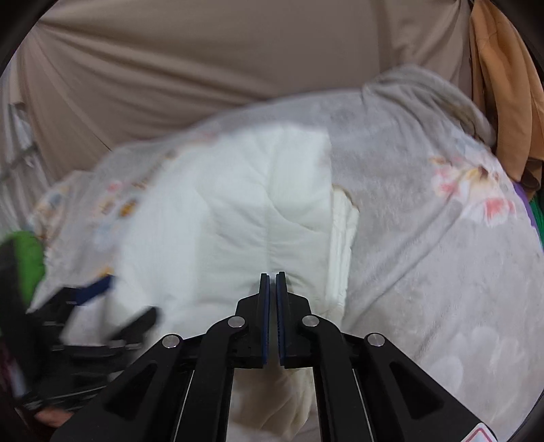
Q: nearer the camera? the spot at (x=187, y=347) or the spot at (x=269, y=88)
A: spot at (x=187, y=347)
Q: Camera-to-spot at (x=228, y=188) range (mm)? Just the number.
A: 167
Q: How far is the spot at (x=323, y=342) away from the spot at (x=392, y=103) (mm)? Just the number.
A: 514
